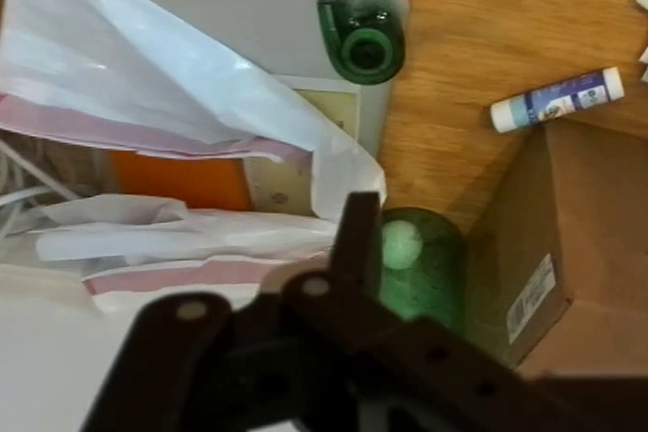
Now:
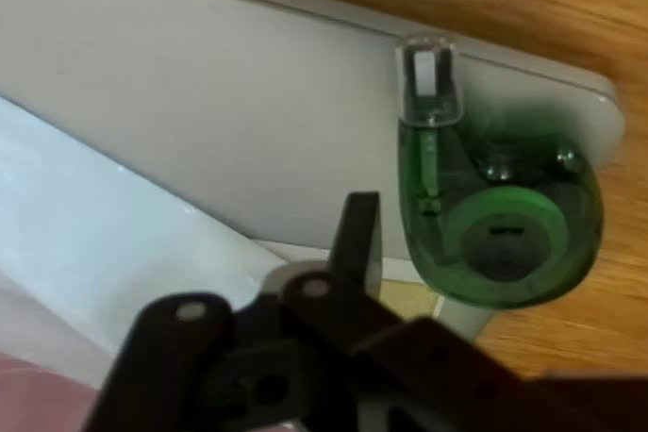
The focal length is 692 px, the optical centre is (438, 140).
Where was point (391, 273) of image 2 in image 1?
[333, 88]
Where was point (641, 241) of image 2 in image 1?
[448, 67]
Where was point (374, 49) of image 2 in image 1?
out of view
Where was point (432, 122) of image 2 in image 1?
[328, 0]
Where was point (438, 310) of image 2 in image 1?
[358, 108]
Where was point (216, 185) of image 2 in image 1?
[253, 48]
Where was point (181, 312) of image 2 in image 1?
on the gripper
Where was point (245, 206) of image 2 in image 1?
[266, 57]
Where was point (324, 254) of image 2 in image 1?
[302, 80]
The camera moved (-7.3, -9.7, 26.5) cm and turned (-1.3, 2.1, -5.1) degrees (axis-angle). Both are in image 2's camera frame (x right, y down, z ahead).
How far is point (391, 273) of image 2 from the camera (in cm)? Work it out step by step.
Match in image 1: (333, 88)
Lens distortion: small
With the camera's turn undone = (333, 88) rotated by (1.3, -2.1, 5.1) degrees = (312, 61)
Parallax in y = 61 - 273 = -212 px
Pixels from centre = 61 - 140 = -79 px
Depth = (focal length * move down - pixels from centre * move ahead) / parallax = (692 * (-9.7) - (-79) * 26.5) / (-212) = (-6712.4 - (-2093.5)) / (-212) = -4618.9 / (-212) = 21.8 cm
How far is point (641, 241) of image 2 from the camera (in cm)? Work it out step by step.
Match in image 1: (448, 67)
Lens distortion: small
With the camera's turn undone = (448, 67) rotated by (1.3, -2.1, 5.1) degrees = (430, 51)
Parallax in x = 430 - 641 = -211 px
Pixels from centre = 430 - 438 = -8 px
Depth = (focal length * move right - pixels from centre * move ahead) / parallax = (692 * (-7.3) - (-8) * 26.5) / (-211) = (-5051.6 - (-212)) / (-211) = -4839.6 / (-211) = 22.9 cm
